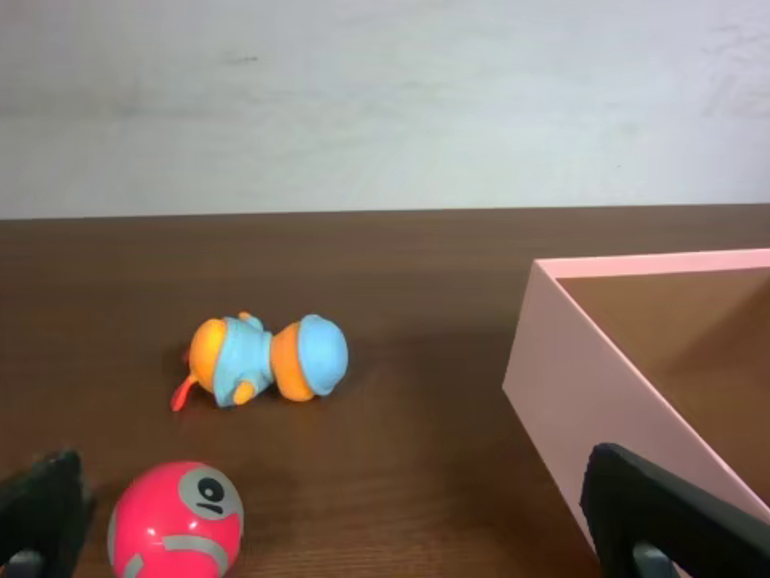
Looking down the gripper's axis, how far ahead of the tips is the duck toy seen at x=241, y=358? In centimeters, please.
Roughly 21.0 cm.
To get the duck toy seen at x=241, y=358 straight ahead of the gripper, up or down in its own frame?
Move the gripper down.
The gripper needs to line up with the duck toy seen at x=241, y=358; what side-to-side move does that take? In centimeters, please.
6.4 cm left, more or less.
